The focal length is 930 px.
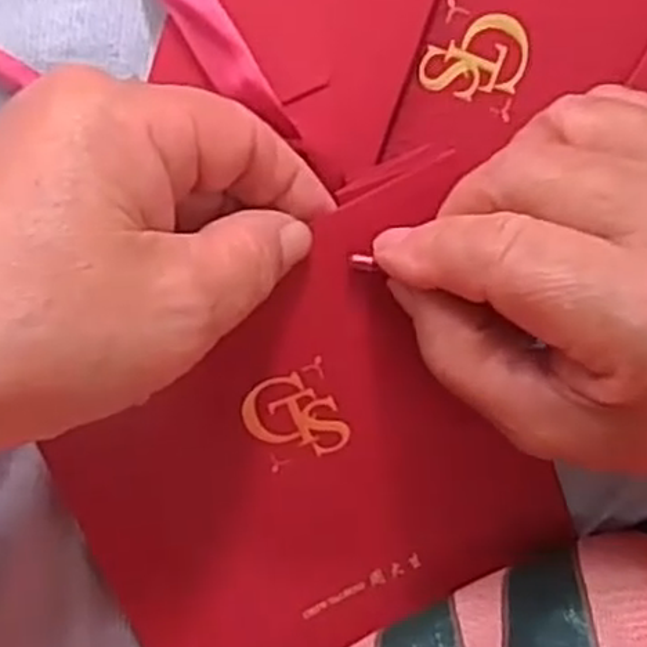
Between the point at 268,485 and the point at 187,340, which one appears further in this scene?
the point at 268,485

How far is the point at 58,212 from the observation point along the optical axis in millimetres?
181

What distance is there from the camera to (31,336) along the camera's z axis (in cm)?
17.7

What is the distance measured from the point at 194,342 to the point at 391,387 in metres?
0.088

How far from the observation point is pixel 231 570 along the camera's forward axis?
28.0 cm

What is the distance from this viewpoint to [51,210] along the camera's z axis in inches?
7.11

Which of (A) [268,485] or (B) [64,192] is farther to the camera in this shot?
(A) [268,485]

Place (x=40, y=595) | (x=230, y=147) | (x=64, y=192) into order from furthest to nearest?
(x=40, y=595) → (x=230, y=147) → (x=64, y=192)

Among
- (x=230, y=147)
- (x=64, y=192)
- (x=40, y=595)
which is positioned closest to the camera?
(x=64, y=192)

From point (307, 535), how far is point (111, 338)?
0.122m

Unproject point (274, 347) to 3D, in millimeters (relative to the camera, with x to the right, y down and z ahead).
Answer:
(-13, 7, 255)

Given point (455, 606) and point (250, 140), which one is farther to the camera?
point (455, 606)

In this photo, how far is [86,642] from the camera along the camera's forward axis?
0.903 ft

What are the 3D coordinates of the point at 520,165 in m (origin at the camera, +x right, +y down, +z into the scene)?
(0.045, -0.036, 0.216)

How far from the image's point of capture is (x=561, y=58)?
283mm

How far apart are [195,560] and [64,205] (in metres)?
0.134

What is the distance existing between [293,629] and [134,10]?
193 mm

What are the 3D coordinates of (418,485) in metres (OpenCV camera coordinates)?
(0.029, 0.050, 0.284)

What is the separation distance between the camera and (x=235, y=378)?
25.7 centimetres

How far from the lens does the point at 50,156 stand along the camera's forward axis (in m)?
0.186

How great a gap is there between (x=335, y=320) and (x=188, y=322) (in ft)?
0.230

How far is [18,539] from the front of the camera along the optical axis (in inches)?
10.41

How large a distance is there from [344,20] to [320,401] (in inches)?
4.22
